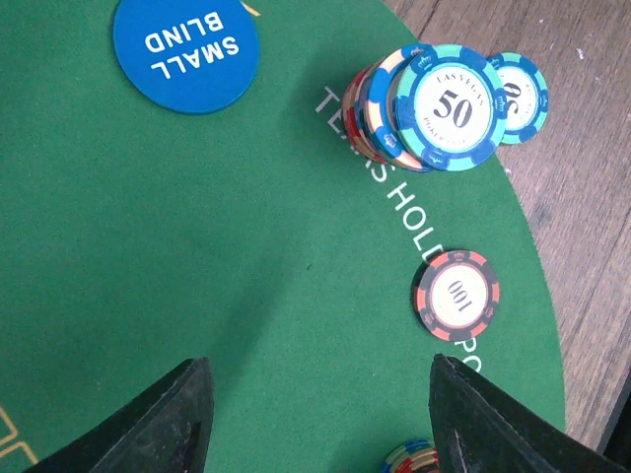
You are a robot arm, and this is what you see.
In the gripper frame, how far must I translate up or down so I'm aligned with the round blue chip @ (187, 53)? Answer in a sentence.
The vertical component of the round blue chip @ (187, 53)'s offset from the gripper axis, in the wrist image, is 74 mm up.
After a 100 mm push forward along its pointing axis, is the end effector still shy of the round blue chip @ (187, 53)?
Nope
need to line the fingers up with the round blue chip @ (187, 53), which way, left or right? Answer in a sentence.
Measured against the claw, the round blue chip @ (187, 53) lies left.
